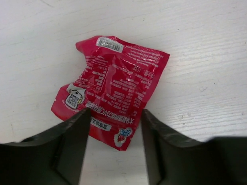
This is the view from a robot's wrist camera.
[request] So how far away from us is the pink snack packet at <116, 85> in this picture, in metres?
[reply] 0.130 metres, roughly.
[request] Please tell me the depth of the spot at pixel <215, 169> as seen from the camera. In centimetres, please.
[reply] Depth: 3.8 centimetres.
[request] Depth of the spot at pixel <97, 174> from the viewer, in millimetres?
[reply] It's about 170 millimetres away.
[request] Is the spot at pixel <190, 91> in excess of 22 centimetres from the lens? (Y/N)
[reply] N
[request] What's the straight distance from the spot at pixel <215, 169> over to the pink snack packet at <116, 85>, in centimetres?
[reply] I get 9.9 centimetres.
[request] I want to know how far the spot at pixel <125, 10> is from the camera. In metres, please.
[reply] The camera is 0.140 metres from the spot at pixel <125, 10>.
